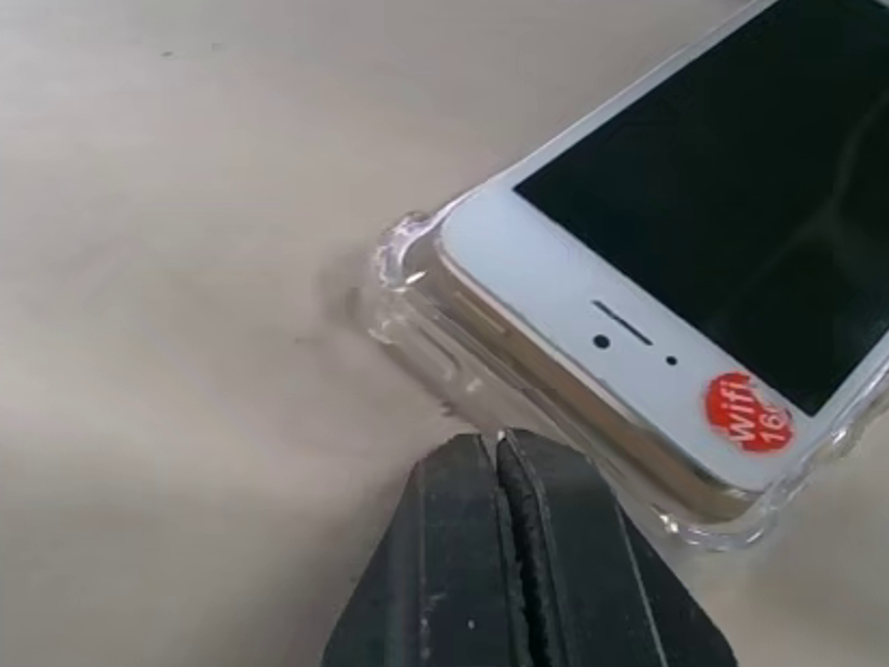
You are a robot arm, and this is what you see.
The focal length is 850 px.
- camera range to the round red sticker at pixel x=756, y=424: 10.4 cm.
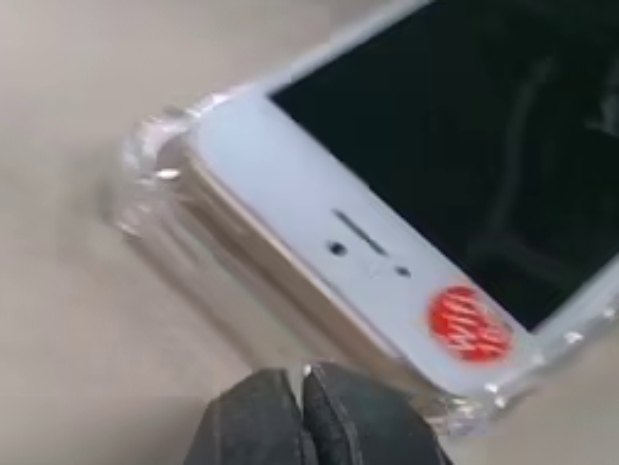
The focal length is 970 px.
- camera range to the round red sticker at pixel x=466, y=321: 11.8 cm.
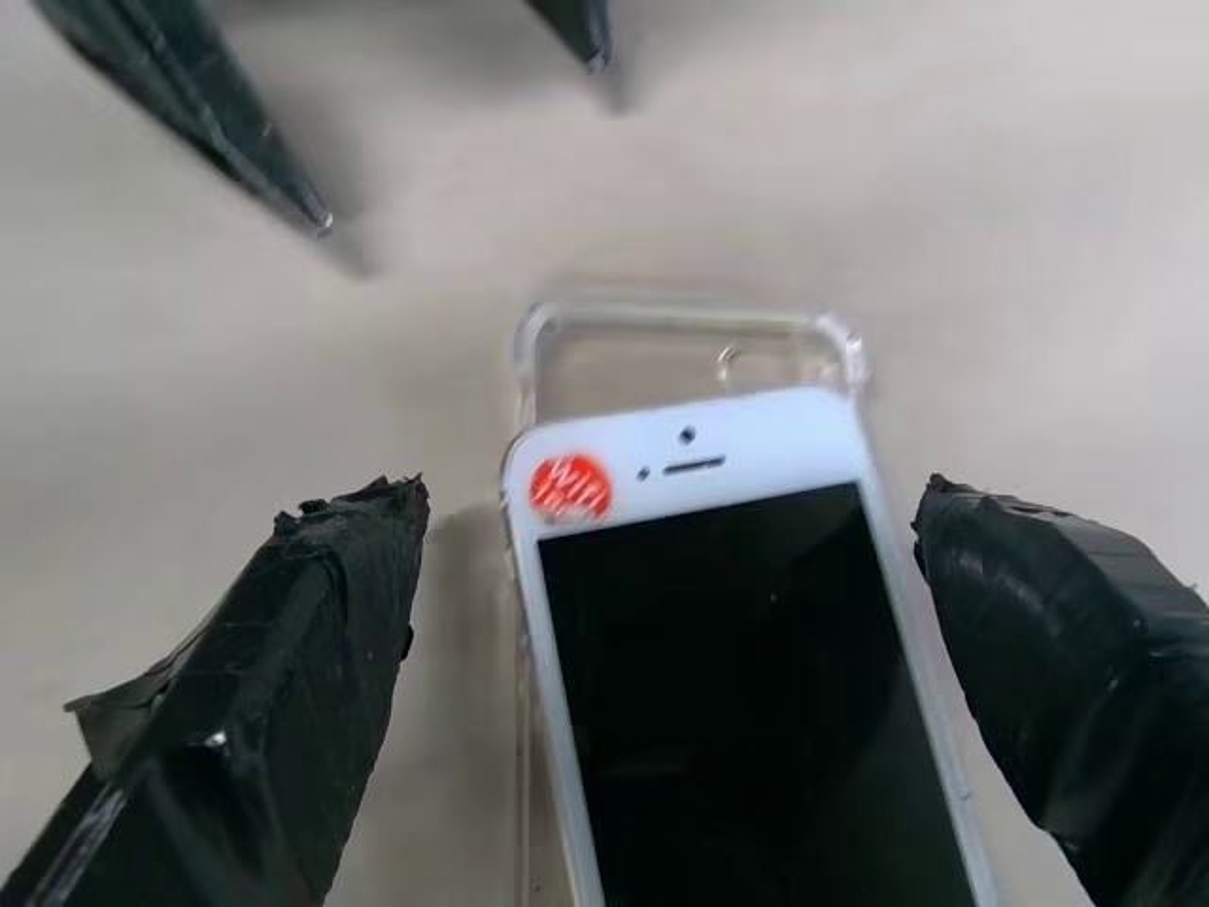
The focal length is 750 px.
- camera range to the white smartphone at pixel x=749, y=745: 10.0 cm.
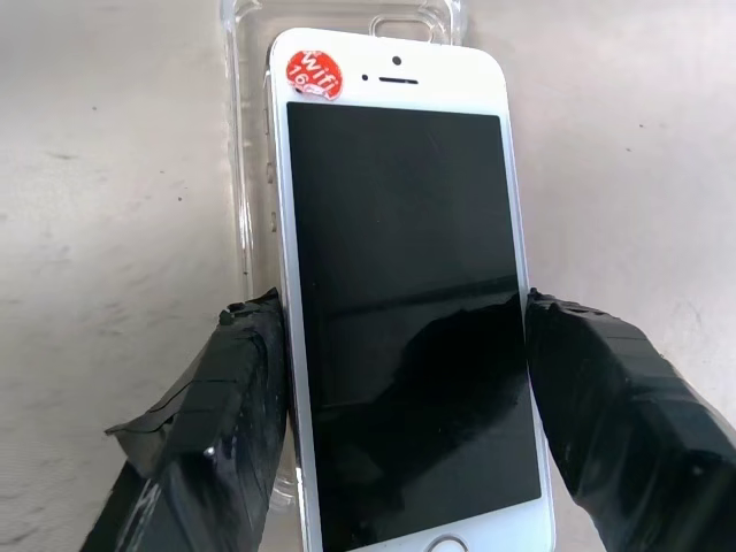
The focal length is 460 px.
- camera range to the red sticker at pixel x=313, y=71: 9.2 cm.
